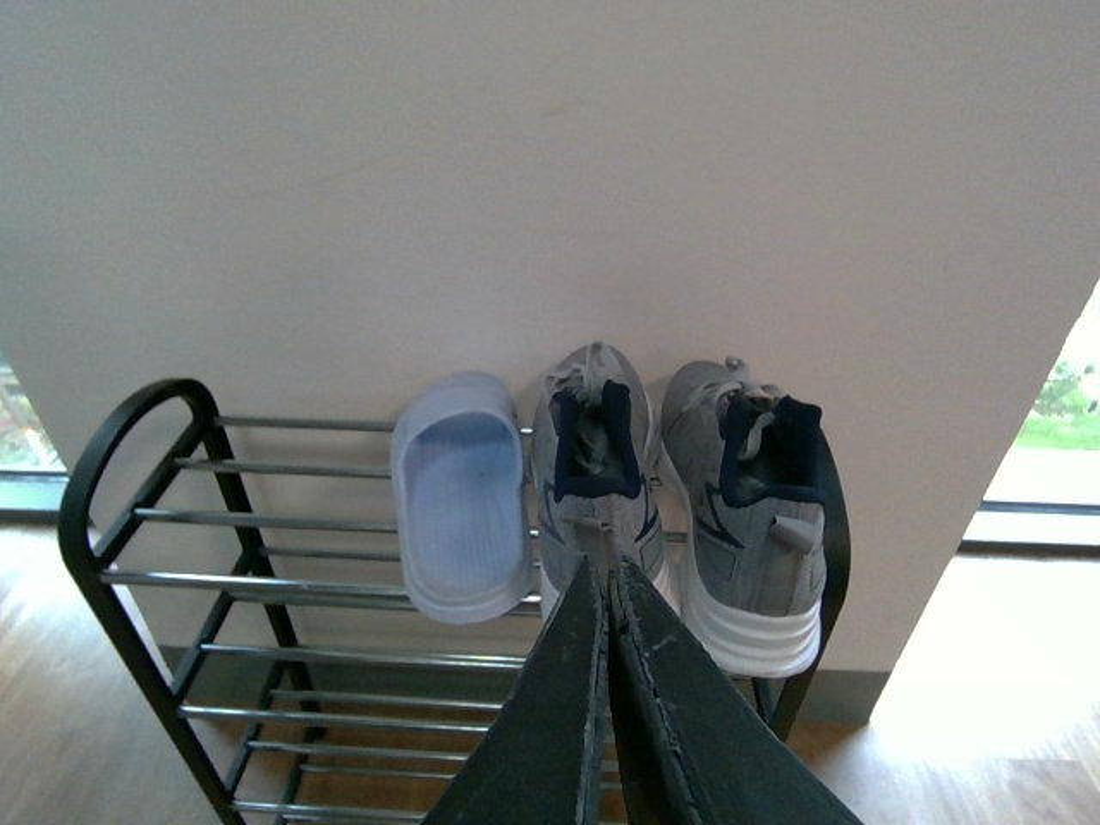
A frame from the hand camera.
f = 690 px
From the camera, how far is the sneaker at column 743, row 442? Approximately 15.3 in.
